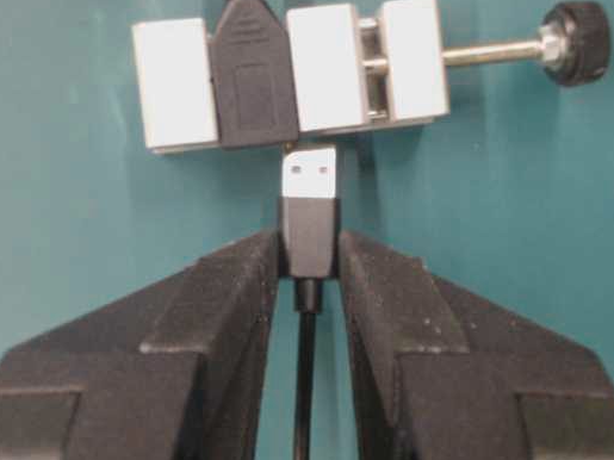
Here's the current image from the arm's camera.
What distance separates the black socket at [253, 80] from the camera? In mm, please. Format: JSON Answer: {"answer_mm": 165}
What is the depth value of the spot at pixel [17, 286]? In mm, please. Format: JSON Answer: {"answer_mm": 179}
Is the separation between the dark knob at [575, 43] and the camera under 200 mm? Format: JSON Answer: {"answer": true}
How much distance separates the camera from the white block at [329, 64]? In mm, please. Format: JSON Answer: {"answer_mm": 166}
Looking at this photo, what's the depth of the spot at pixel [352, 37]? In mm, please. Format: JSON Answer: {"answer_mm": 166}
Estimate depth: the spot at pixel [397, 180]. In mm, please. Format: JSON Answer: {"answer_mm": 191}
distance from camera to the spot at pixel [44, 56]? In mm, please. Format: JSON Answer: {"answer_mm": 179}
